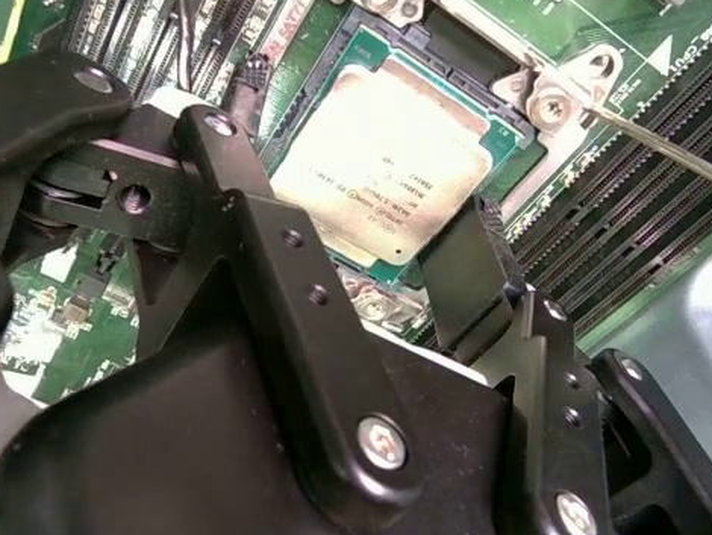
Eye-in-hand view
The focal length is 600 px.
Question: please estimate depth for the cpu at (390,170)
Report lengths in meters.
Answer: about 0.143 m

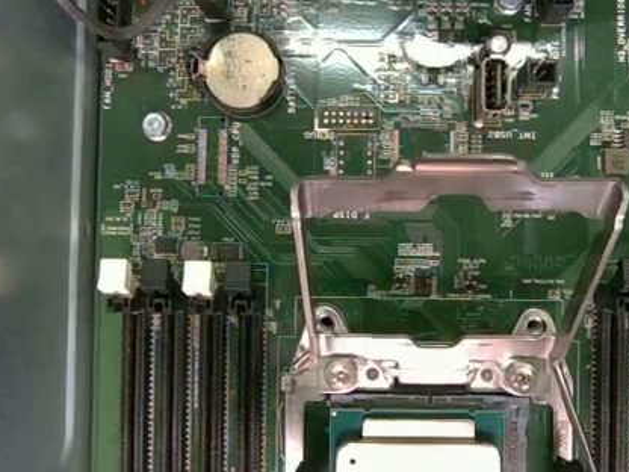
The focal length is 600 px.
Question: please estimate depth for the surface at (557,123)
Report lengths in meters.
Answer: about 0.155 m

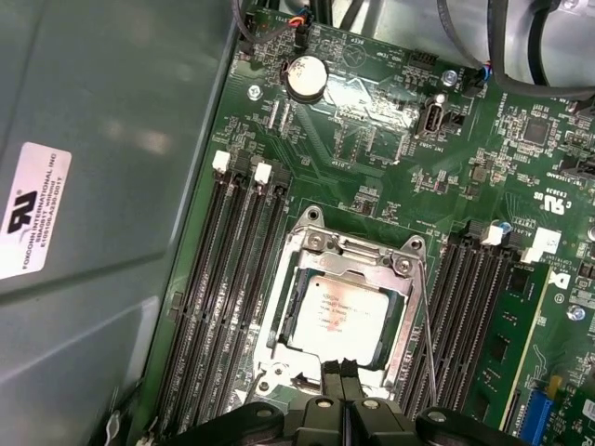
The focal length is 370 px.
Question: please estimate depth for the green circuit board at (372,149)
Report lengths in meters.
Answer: about 0.191 m

